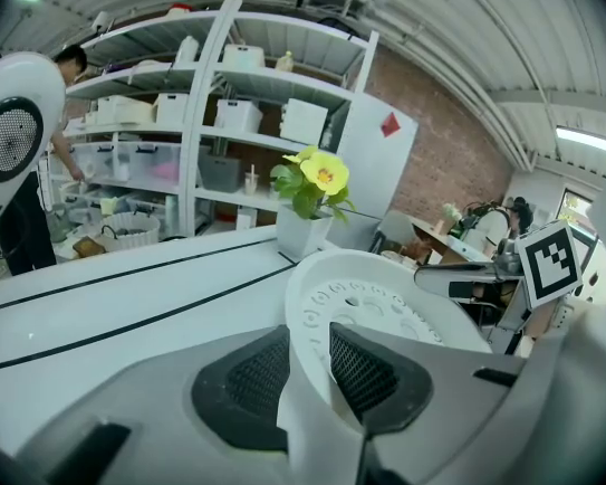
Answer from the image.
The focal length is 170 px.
* **depth separation the spot at pixel (154, 172) to the spot at pixel (448, 197) (m):** 1.0
* **distance between the spot at pixel (416, 163) and the spot at pixel (448, 197) (m):** 0.8
* **farther one between the spot at pixel (416, 163) and the spot at pixel (334, 184):** spot at pixel (416, 163)
* **the spot at pixel (208, 114) depth value (m):** 1.2
* **the spot at pixel (236, 148) observed depth (m):** 1.4
